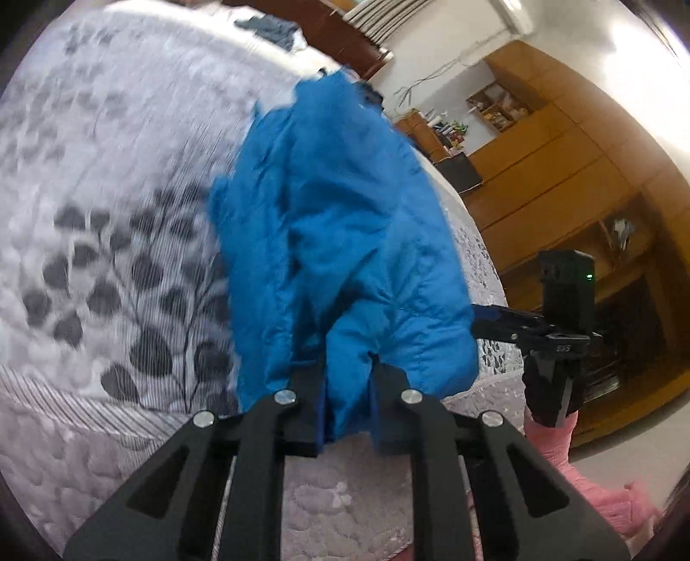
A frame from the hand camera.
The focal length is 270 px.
Input: Check whether the blue puffer jacket at (345, 225) lies at a greater depth than the spot at (249, 112).
Output: no
Input: Please determine whether the spot at (217, 94) is closer to the camera than the spot at (327, 512).
Output: no
Input: Say whether the spot at (519, 404) is located less than 40 cm from the camera that shot this.
Output: no
Input: Give me the depth of the spot at (283, 376). (Unit: centimetres)
Output: about 11.3 cm
Input: I need to know: is the spot at (322, 193) over 5.1 cm from the camera?
Output: yes
Input: In this picture, how far from the camera is the spot at (465, 250)? (Unit: centimetres)
Output: about 64.6 cm
Input: Give an estimate of the distance between the spot at (465, 250) and the blue puffer jacket at (345, 225). (Unit: centimetres)
Output: about 60.5 cm
